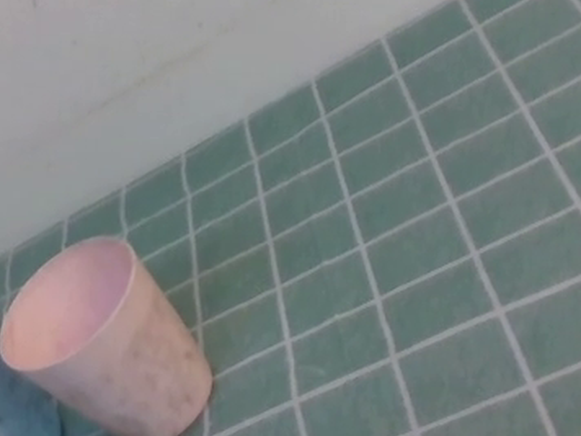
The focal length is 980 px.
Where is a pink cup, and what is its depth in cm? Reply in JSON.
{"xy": [106, 342], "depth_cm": 41.0}
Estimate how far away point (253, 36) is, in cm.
57.3
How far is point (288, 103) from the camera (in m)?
0.58
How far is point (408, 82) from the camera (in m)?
0.53
